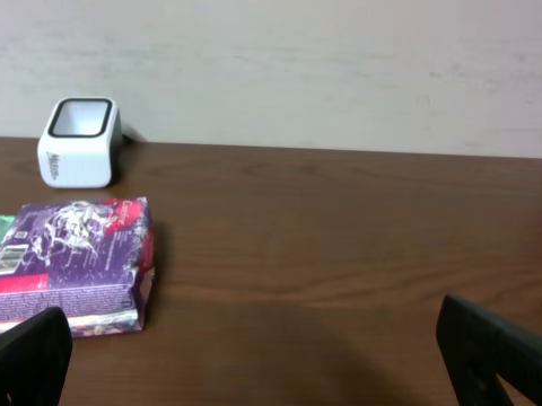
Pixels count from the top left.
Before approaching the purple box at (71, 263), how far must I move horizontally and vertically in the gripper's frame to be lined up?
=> 129 mm to the left and 82 mm down
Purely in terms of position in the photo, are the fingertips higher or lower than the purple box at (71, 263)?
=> lower
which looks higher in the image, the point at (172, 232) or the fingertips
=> the point at (172, 232)
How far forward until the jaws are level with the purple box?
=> 153 mm
